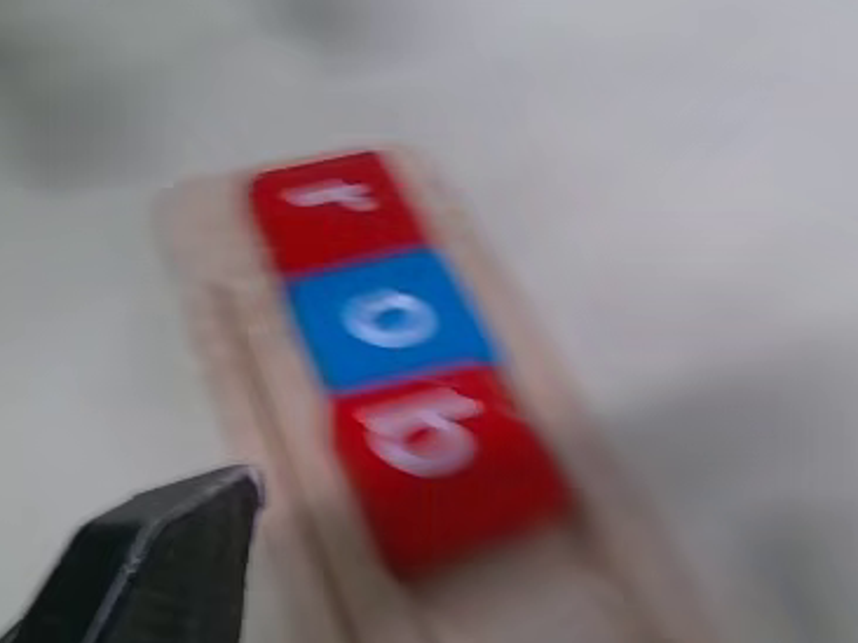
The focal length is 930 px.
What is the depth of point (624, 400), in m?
0.170
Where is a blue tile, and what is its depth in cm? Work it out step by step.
Pixel: (387, 320)
Edges: (305, 338), (467, 304)
Span in the image = √((467 - 305)² + (338 - 304)²) = 166 px
Physical span ≈ 3.1 cm
Distance = focal length × physical span / span in the image = 930 × 3.1 / 166 = 17.4 cm
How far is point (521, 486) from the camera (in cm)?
15.2
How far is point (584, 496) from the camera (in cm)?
15.6
